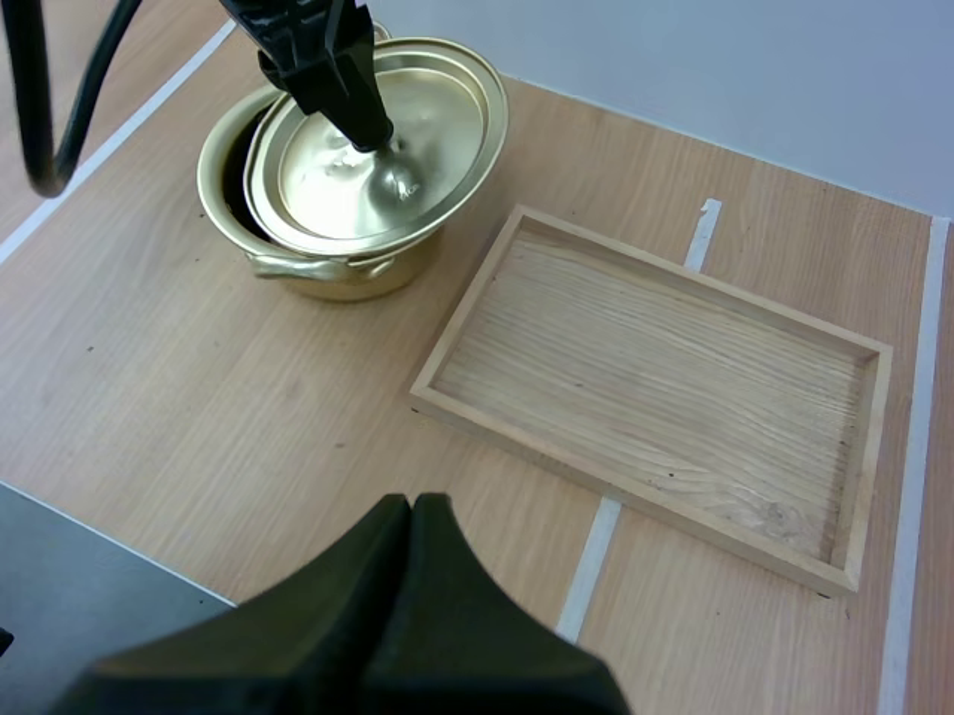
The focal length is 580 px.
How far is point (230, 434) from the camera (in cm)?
34.7
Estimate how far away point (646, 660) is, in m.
0.299
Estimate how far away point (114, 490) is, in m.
0.330
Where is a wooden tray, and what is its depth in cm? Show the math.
Location: (656, 388)
Edge pixels: (465, 292), (872, 477)
Size in pixels = √((872 - 465)² + (477 - 292)²) = 447 px
Actual size ≈ 26.0 cm
Distance = focal length · actual size / size in pixels = 580 · 26.0 / 447 = 33.7 cm
